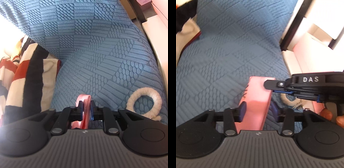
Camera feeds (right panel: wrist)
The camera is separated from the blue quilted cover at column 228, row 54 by 10.5 inches.
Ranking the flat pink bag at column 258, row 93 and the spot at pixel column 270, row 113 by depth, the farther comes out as the spot at pixel column 270, row 113.
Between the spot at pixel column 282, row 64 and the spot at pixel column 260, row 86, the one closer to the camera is the spot at pixel column 260, row 86.
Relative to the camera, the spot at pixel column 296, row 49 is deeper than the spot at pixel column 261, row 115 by 10.3 inches.
